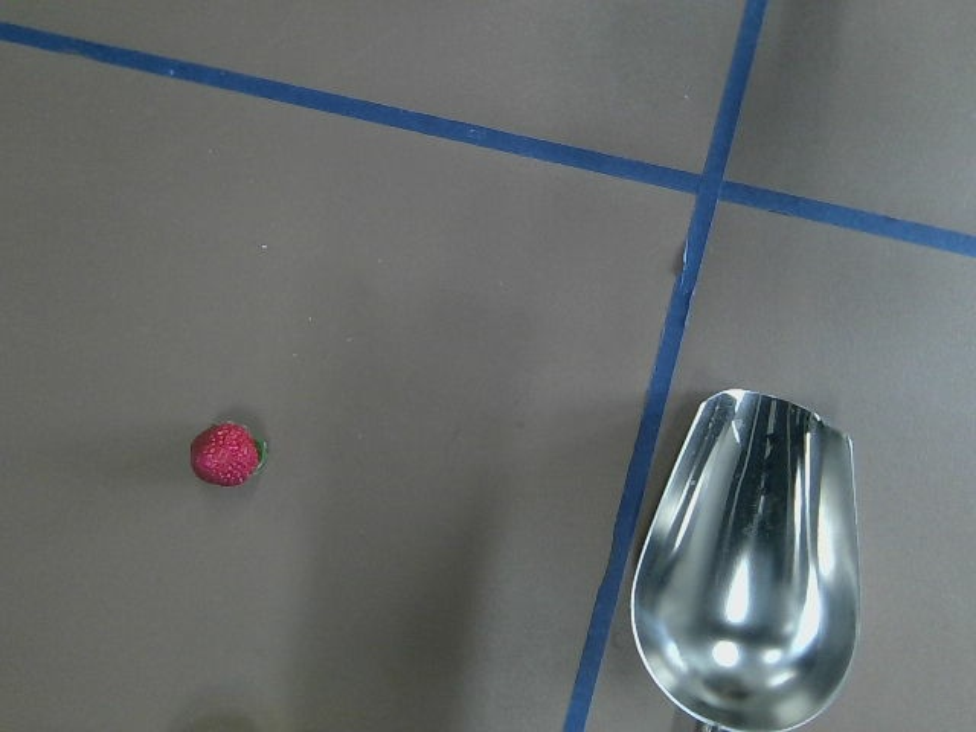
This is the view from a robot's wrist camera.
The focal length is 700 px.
> For my lab report, what is the width of the strawberry (cm)? Reply in plain English.
roughly 3.5 cm
> Report the depth value at the metal scoop. In cm, please. Reply in plain English.
The camera is 32.7 cm from the metal scoop.
